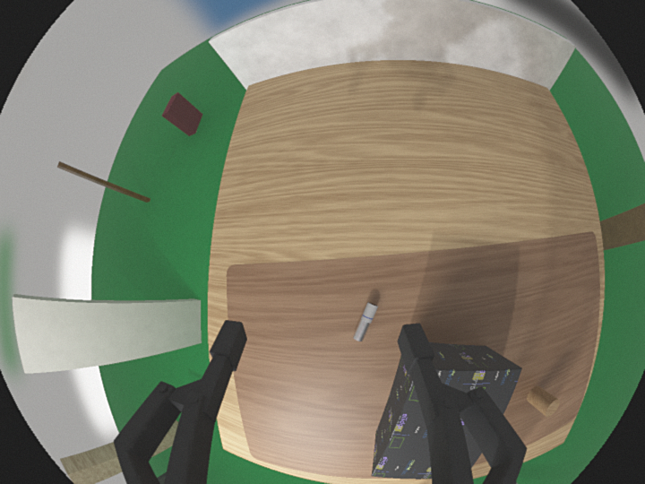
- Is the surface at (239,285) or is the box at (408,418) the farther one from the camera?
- the surface at (239,285)
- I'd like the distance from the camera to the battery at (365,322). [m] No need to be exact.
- 0.25 m
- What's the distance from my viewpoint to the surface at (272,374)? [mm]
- 279 mm
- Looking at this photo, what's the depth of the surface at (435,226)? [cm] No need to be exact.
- 26 cm
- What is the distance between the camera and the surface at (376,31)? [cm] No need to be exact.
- 26 cm
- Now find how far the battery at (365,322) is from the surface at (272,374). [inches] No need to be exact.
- 7 in
